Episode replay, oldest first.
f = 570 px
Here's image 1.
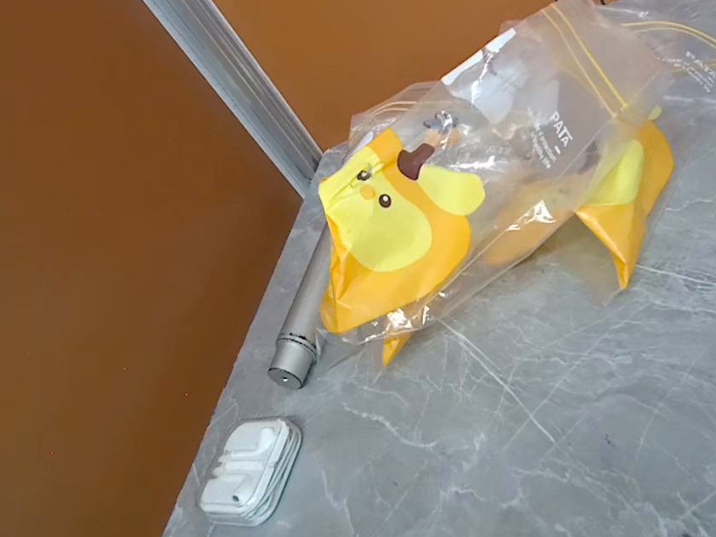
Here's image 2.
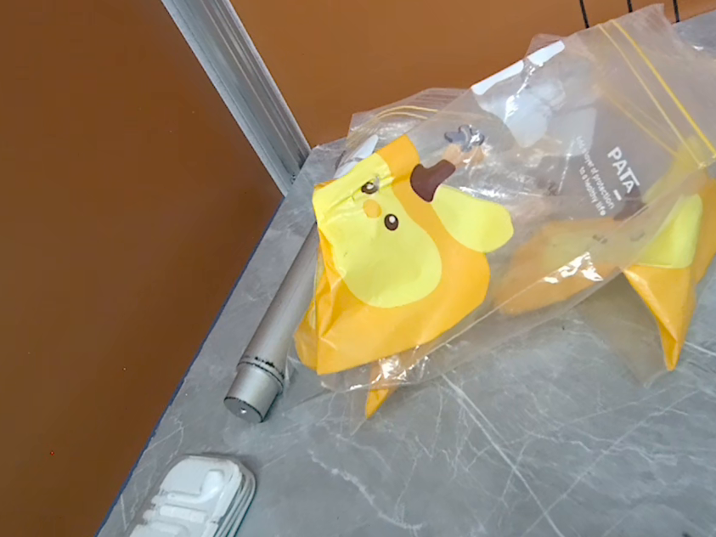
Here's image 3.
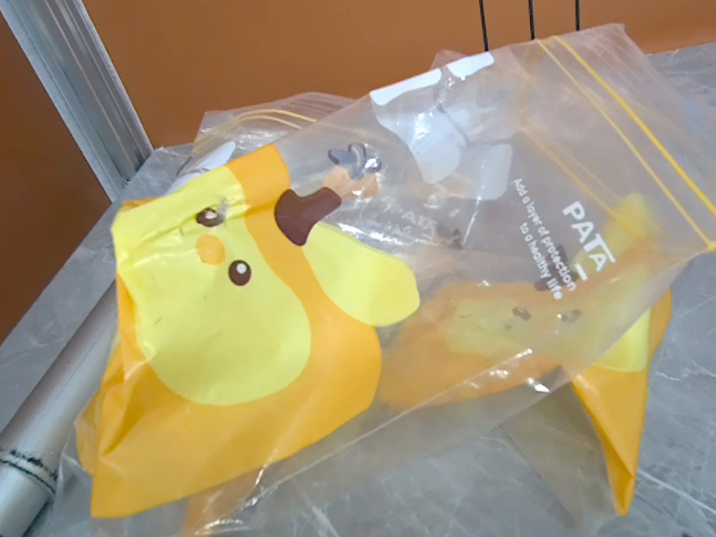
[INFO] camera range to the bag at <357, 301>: 0.189 meters
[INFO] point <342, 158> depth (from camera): 0.208 meters
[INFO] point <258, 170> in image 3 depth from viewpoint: 0.185 meters
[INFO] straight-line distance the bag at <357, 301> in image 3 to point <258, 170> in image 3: 0.050 meters
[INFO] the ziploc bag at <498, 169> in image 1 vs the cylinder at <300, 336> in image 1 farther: The cylinder
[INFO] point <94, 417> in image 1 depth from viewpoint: 0.413 meters
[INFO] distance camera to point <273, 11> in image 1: 0.612 meters
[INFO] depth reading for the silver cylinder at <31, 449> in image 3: 0.233 meters
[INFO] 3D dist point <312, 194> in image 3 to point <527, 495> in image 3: 0.119 meters
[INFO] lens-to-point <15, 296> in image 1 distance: 0.394 meters
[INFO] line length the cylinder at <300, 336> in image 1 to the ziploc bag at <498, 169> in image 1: 0.174 meters
